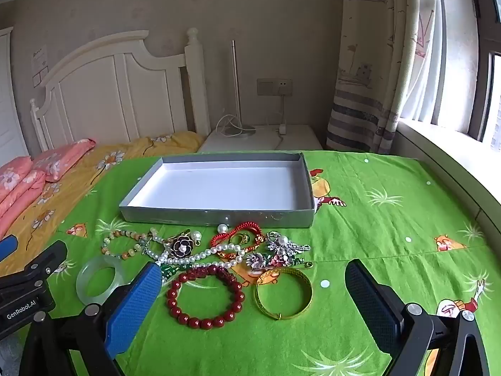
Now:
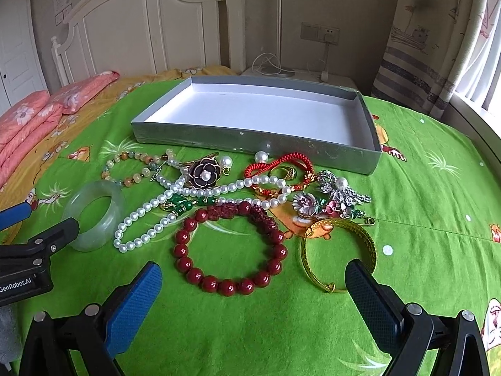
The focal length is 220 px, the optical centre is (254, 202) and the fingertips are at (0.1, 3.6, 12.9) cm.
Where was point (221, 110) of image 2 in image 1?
[189, 187]
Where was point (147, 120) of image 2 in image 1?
[132, 203]
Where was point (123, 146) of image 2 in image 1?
[115, 224]
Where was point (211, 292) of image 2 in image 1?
[196, 329]
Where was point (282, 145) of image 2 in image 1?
[237, 216]
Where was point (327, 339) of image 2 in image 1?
[281, 351]
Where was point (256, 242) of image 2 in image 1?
[223, 292]
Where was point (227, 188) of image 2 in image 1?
[199, 256]
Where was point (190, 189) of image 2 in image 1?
[173, 259]
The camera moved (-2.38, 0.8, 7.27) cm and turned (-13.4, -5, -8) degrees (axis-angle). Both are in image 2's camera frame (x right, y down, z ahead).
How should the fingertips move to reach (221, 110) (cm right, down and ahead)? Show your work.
Match in image 1: (189, 187)
Lens distortion: too large to triangulate
Depth ≈ 29.8 cm
Right of the camera ≈ -4.8 cm
Down from the camera ≈ -13.4 cm
Offset = (right, down, depth) − fingertips = (-4.8, -13.4, 29.8) − (0.1, 3.6, 12.9) = (-4.9, -17.0, 16.9) cm
Is that point where the fingertips would close? no
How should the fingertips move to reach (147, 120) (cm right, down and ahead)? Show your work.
Match in image 1: (132, 203)
Lens distortion: too large to triangulate
Depth ≈ 26.5 cm
Right of the camera ≈ -14.9 cm
Down from the camera ≈ -11.5 cm
Offset = (right, down, depth) − fingertips = (-14.9, -11.5, 26.5) − (0.1, 3.6, 12.9) = (-15.0, -15.1, 13.6) cm
Is that point where the fingertips would close? no
